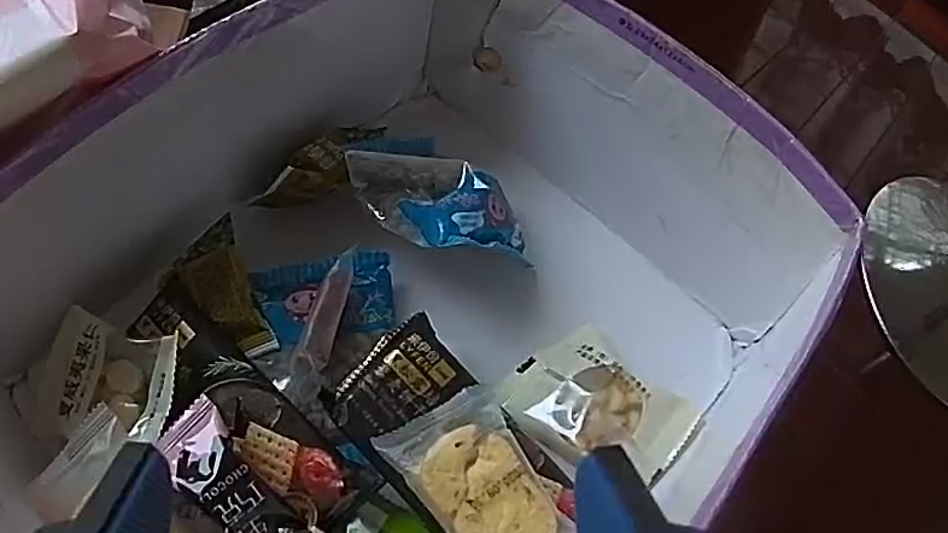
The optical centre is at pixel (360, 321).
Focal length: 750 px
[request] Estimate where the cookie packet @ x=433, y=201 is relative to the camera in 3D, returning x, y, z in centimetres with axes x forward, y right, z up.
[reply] [33.6, 2.6, 2.8]
